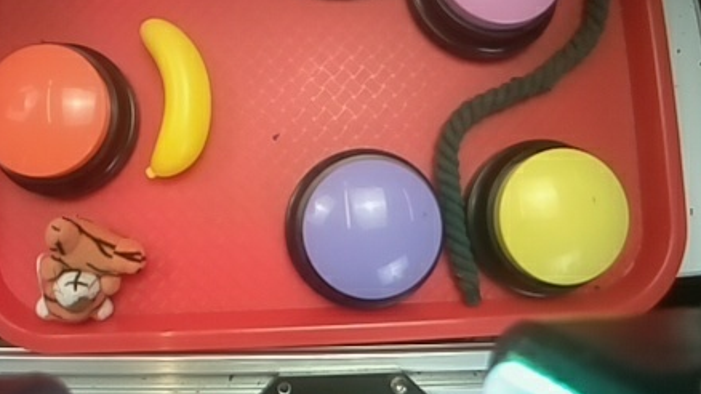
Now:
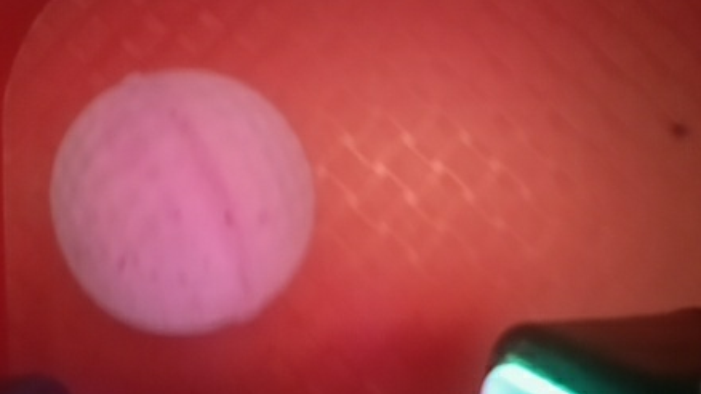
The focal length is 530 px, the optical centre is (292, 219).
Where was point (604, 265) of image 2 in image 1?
out of view
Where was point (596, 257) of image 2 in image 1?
out of view
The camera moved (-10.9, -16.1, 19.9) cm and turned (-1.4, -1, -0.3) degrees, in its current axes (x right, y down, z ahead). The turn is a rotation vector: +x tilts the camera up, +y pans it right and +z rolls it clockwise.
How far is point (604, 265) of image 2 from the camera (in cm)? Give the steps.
Match in image 1: out of view, so can't triangulate
Depth by eye ≈ 10.5 cm
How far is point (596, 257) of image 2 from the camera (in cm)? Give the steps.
Match in image 1: out of view, so can't triangulate
Depth by eye ≈ 10.5 cm
